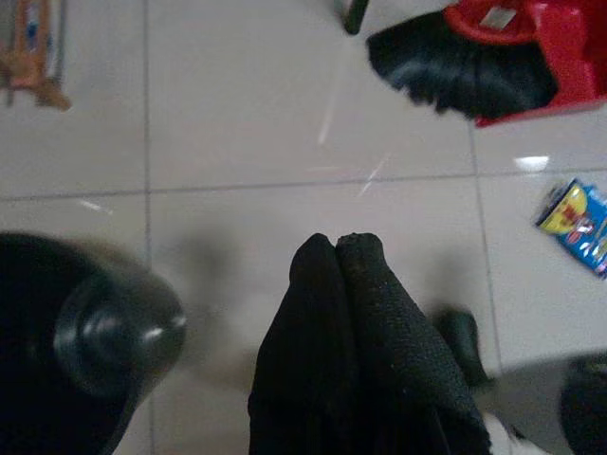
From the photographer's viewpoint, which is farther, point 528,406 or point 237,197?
point 237,197

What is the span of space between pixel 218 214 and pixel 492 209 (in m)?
0.476

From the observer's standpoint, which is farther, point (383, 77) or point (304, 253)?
point (383, 77)

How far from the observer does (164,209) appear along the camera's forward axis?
2.062 ft

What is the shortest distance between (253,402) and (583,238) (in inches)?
31.03

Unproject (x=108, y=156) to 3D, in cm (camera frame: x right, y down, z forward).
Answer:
(-32.4, -11.1, 62.7)

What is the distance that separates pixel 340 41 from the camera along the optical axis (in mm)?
676

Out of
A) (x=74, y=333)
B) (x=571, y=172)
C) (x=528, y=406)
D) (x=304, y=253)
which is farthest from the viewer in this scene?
(x=571, y=172)

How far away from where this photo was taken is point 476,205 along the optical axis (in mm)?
673

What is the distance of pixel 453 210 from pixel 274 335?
659 millimetres

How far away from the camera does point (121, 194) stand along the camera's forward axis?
625 millimetres

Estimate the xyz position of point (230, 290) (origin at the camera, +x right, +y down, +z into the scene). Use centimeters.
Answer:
(-12.2, 10.7, 62.3)

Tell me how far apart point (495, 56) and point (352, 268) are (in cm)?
73.3

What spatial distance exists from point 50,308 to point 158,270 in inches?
6.06

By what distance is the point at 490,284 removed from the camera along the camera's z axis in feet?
2.178

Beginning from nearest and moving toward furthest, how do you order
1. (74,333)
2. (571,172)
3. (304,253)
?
(304,253)
(74,333)
(571,172)

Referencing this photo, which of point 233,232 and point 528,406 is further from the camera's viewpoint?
point 233,232

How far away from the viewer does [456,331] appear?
0.605 metres

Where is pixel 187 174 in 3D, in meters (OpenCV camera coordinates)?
(-0.197, -0.083, 0.636)

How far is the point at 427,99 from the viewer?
0.679 m

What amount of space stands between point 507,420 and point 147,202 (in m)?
0.583

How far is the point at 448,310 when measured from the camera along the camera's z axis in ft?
2.145

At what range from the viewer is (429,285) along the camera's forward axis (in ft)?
2.149
